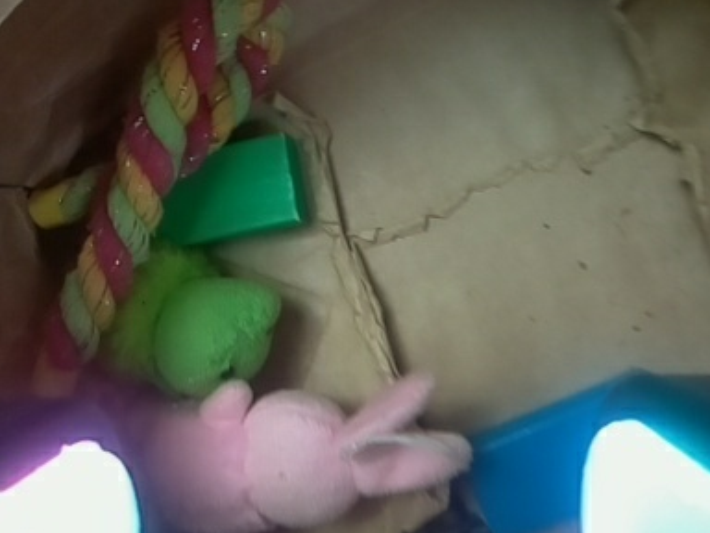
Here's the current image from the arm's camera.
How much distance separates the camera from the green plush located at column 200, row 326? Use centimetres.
Roughly 18 centimetres.
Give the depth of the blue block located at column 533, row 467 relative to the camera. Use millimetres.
Roughly 189 millimetres.
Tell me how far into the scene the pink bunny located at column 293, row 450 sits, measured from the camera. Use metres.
Roughly 0.16 metres.
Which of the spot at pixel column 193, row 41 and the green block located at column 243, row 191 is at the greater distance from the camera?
The green block located at column 243, row 191.
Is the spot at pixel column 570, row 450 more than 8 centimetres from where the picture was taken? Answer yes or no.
Yes.
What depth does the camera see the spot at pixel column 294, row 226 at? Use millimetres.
Roughly 198 millimetres.
